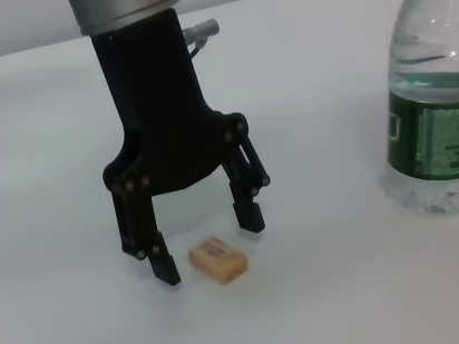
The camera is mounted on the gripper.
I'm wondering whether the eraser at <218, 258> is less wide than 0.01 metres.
No.
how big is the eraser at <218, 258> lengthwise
0.035 metres.
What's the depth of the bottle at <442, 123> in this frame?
0.413 metres.
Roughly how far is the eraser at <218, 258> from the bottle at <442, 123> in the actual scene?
0.159 metres.
